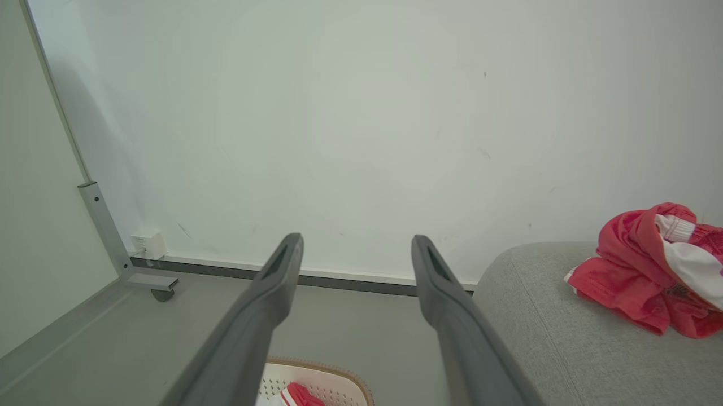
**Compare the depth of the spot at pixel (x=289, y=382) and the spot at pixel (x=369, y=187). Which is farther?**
The spot at pixel (x=369, y=187).

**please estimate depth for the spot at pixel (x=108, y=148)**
~0.831m.

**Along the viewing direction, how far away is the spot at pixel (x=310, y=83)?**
~0.631m.

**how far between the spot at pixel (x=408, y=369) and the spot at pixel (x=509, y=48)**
~0.706m.

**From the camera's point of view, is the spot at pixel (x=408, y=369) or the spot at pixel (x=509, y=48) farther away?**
The spot at pixel (x=408, y=369).

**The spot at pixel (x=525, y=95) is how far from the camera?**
~0.552m.

